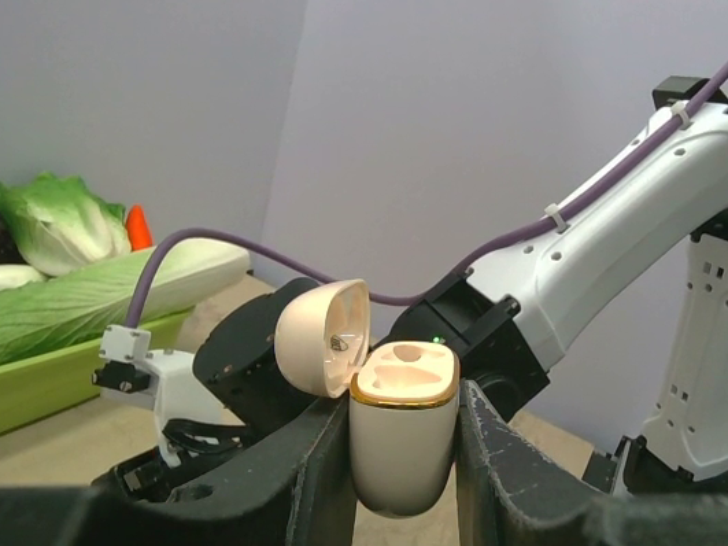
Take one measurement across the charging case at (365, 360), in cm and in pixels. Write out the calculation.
Actual size ~ 5.1 cm
Opposite edges: (320, 287), (444, 486)
Size in pixels = sqrt((444 - 320)**2 + (486 - 287)**2) = 234 px
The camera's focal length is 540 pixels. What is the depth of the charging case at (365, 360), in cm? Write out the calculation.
Distance = focal length * actual size / size in pixels = 540 * 5.1 / 234 = 11.8 cm
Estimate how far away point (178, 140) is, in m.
0.788
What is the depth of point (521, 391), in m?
0.283
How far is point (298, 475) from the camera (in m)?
0.080
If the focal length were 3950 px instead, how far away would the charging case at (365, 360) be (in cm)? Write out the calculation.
Distance = focal length * actual size / size in pixels = 3950 * 5.1 / 234 = 86.1 cm
